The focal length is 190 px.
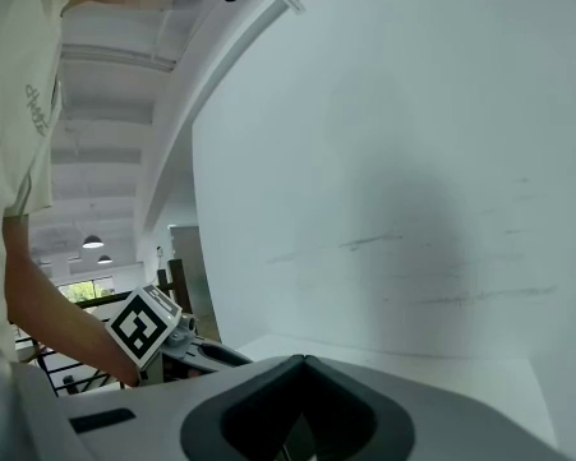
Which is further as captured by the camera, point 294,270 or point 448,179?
point 294,270

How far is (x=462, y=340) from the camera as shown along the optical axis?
25.1 cm

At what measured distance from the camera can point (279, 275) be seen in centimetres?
64.0

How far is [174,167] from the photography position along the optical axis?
176.0 centimetres

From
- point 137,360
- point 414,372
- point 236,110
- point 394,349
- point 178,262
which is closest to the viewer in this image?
point 137,360

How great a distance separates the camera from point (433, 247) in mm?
318

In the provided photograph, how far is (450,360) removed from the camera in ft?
0.831

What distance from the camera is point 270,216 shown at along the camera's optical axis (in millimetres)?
670

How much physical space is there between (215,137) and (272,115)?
47.8 cm

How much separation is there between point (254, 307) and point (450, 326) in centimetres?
68.0

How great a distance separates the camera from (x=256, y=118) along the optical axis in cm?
73.6

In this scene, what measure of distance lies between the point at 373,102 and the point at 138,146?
4.122 meters

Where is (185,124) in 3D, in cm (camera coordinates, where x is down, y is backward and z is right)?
(-77.9, -127.1, -72.9)

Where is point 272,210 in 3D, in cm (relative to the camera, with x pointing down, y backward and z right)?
(-7.0, -66.1, -5.2)

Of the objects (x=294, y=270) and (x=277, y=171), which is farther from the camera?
(x=277, y=171)

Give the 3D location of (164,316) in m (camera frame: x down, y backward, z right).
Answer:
(0.085, -0.173, -0.133)

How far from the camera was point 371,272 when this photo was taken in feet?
1.354

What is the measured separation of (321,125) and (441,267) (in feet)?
1.526

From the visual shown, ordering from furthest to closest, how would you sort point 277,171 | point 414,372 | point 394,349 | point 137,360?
point 277,171
point 394,349
point 414,372
point 137,360

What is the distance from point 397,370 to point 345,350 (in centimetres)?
16.3

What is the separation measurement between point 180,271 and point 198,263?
2433 mm

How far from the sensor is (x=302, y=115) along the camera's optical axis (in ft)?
1.862

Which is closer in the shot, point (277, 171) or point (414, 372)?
point (414, 372)
